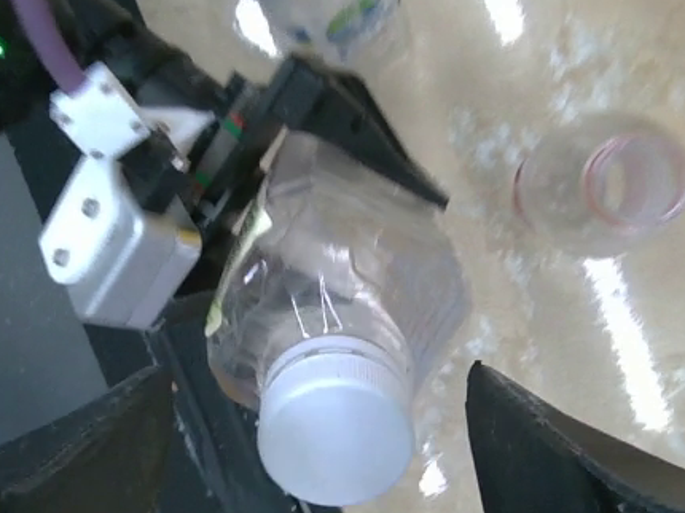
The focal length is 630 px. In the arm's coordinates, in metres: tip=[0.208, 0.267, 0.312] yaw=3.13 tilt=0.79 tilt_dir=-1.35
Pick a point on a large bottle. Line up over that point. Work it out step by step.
Large bottle: pixel (340, 303)
Spot straight below the gripper: (317, 373)
Error right in the picture ≈ -0.002 m
Error up in the picture ≈ 0.012 m
Picture right, in the arm's axes = (cos(yaw), sin(yaw)) = (cos(3.13), sin(3.13)) = (-1.000, 0.012)
Picture up, in the arm's axes = (-sin(yaw), cos(yaw)) = (-0.012, -1.000)
Move = error right × picture right + error up × picture up = -0.002 × (-1.000, 0.012) + 0.012 × (-0.012, -1.000) = (0.002, -0.012) m
New position = tip + move = (0.208, 0.267) + (0.002, -0.012) = (0.210, 0.255) m
Length of the move = √(0.002² + (-0.012)²) = 0.012 m
Lined up already (within 0.02 m)? 0.012 < 0.02, so yes
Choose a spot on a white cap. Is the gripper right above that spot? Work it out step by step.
White cap: pixel (336, 424)
Spot straight below the gripper: (317, 373)
Error right in the picture ≈ 0.004 m
Error up in the picture ≈ -0.013 m
Picture right, in the arm's axes = (cos(yaw), sin(yaw)) = (cos(3.13), sin(3.13)) = (-1.000, 0.012)
Picture up, in the arm's axes = (-sin(yaw), cos(yaw)) = (-0.012, -1.000)
Move = error right × picture right + error up × picture up = 0.004 × (-1.000, 0.012) + (-0.013) × (-0.012, -1.000) = (-0.004, 0.013) m
New position = tip + move = (0.208, 0.267) + (-0.004, 0.013) = (0.204, 0.280) m
Length of the move = √((-0.004)² + 0.013²) = 0.014 m
Lined up (within 0.02 m)? 0.014 < 0.02, so yes
